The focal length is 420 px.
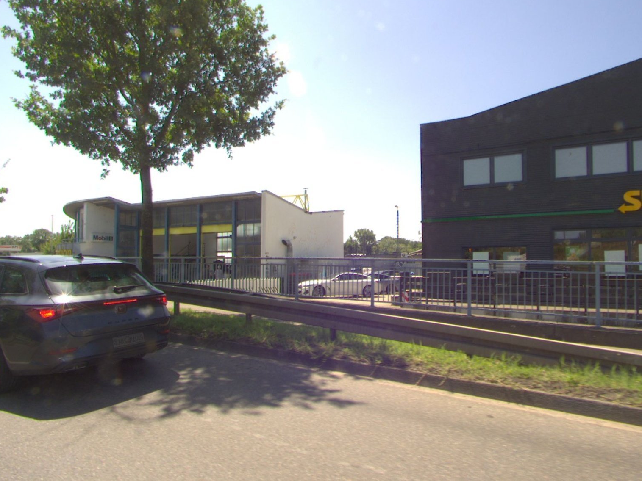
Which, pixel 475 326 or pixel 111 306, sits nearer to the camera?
pixel 111 306

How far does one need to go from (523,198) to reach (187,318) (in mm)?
12642

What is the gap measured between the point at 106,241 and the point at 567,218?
30992mm

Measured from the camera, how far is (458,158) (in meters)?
16.4

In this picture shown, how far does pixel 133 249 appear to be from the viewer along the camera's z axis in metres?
33.5

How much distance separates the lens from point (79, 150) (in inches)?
421

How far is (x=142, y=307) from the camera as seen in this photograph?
5082 mm

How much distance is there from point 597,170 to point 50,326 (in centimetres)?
1589

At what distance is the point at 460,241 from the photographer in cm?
1616

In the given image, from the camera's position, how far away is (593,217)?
1374 cm

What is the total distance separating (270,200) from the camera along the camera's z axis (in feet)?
88.7

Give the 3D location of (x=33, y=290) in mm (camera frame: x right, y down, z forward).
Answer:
(-3012, 507, 4636)

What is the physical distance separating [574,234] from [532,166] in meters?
4.12

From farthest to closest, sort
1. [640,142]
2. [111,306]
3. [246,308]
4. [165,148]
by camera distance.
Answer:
[640,142]
[165,148]
[246,308]
[111,306]

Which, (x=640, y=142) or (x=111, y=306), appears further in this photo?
(x=640, y=142)

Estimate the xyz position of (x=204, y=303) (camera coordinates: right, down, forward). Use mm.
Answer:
(-2061, 1082, 7595)

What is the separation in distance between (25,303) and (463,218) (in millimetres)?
14440

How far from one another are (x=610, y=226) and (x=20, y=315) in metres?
15.8

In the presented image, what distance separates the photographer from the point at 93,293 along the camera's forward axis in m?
5.09

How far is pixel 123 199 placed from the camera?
31722mm

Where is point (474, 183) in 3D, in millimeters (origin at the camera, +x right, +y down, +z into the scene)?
(6087, -2149, 16033)

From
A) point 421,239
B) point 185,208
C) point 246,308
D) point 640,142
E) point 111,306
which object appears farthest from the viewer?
point 185,208

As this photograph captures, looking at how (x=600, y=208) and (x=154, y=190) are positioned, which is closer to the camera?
(x=154, y=190)
